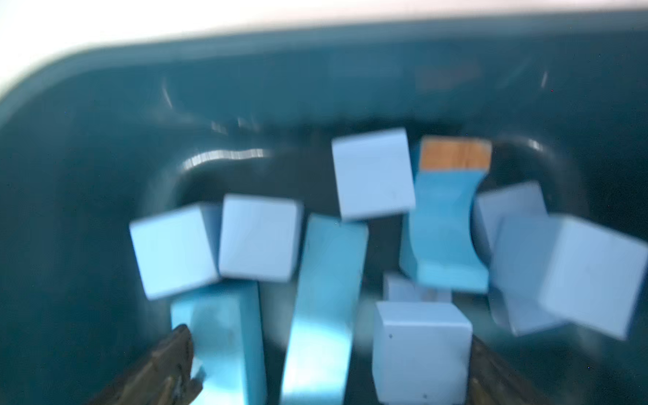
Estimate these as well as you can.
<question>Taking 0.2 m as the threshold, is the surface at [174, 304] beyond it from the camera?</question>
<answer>no</answer>
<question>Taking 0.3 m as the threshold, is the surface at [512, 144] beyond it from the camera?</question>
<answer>no</answer>
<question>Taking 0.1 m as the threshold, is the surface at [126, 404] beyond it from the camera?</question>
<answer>no</answer>
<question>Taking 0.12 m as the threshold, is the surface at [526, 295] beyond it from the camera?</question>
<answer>no</answer>
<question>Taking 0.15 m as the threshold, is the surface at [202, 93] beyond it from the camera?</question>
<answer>no</answer>
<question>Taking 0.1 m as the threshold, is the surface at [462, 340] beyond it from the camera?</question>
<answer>no</answer>
